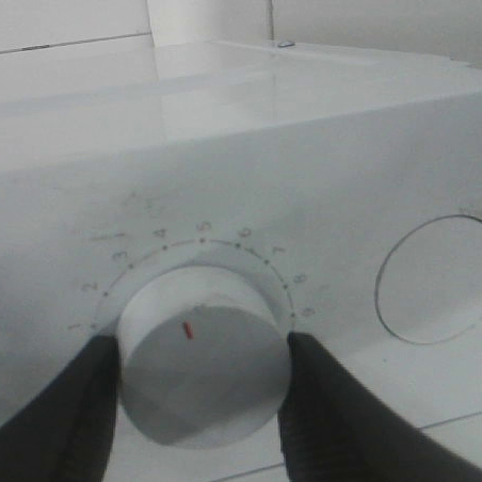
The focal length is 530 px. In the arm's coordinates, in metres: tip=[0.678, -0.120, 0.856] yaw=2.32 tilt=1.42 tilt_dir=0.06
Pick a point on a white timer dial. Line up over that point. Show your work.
White timer dial: pixel (201, 357)
Spot straight below the gripper: (195, 373)
Error right in the picture ≈ -0.002 m
Error up in the picture ≈ 0.015 m
Picture right, in the arm's axes = (cos(yaw), sin(yaw)) = (cos(2.32), sin(2.32)) = (-0.681, 0.732)
Picture up, in the arm's axes = (-sin(yaw), cos(yaw)) = (-0.732, -0.681)
Move = error right × picture right + error up × picture up = -0.002 × (-0.681, 0.732) + 0.015 × (-0.732, -0.681) = (-0.010, -0.012) m
New position = tip + move = (0.678, -0.120) + (-0.010, -0.012) = (0.668, -0.132) m
Distance to move = √((-0.010)² + (-0.012)²) = 0.016 m
Already lined up (within 0.02 m)? 0.016 < 0.02, so yes
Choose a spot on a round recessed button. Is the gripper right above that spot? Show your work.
Round recessed button: pixel (440, 279)
Spot straight below the gripper: (195, 373)
Error right in the picture ≈ -0.009 m, after correcting for the viewing angle (in raw pixels, the point is right of the landing spot)
Error up in the picture ≈ -0.004 m
Picture right, in the arm's axes = (cos(yaw), sin(yaw)) = (cos(2.32), sin(2.32)) = (-0.681, 0.732)
Picture up, in the arm's axes = (-sin(yaw), cos(yaw)) = (-0.732, -0.681)
Move = error right × picture right + error up × picture up = -0.009 × (-0.681, 0.732) + (-0.004) × (-0.732, -0.681) = (0.009, -0.004) m
New position = tip + move = (0.678, -0.120) + (0.009, -0.004) = (0.687, -0.124) m
Distance to move = √(0.009² + (-0.004)²) = 0.010 m
Lined up (within 0.02 m)? 0.010 < 0.02, so yes
